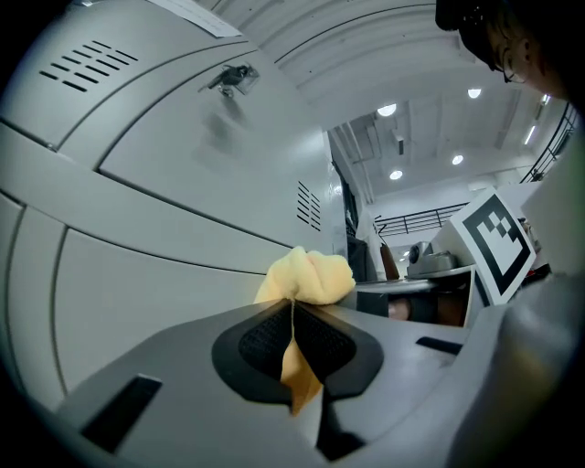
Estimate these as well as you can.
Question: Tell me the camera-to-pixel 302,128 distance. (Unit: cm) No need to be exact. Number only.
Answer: 25

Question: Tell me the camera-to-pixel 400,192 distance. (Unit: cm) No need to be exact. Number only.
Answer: 488

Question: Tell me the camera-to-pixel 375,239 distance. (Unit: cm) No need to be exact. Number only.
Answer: 96

